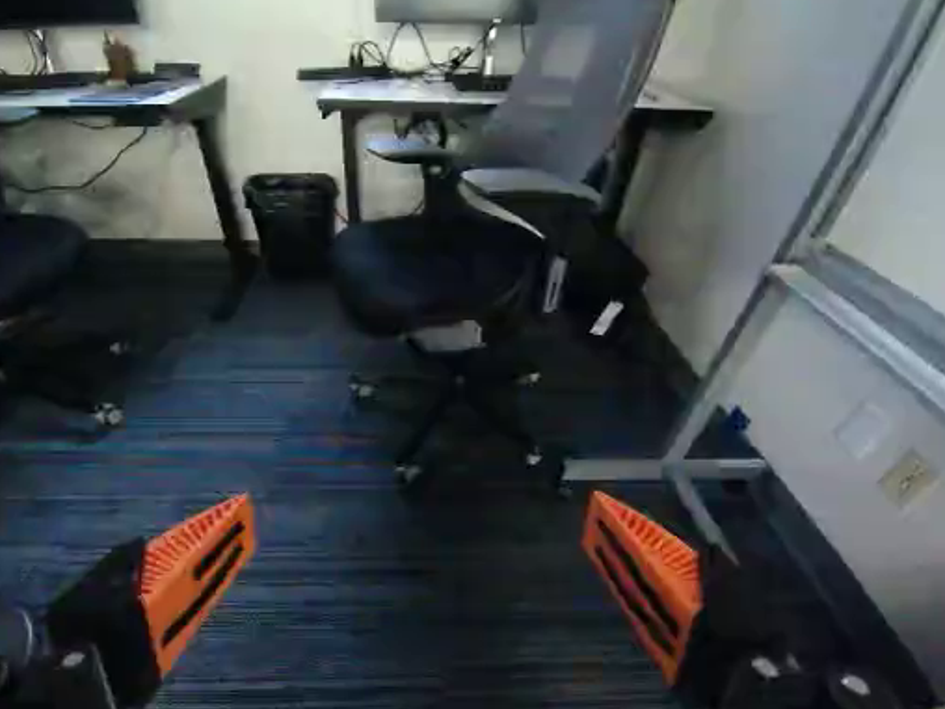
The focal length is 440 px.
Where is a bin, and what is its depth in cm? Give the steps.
Position in the image: (292, 205)
Edge pixels: (255, 226), (333, 226)
Apparent size = 333 - 255 = 78 px
True size ≈ 32.5 cm
Depth = focal length · true size / apparent size = 440 · 32.5 / 78 = 183.3 cm
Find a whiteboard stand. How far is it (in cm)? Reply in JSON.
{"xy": [674, 469], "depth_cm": 112.8}
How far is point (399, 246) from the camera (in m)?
1.060
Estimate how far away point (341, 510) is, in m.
1.147
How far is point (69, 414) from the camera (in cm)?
137.2
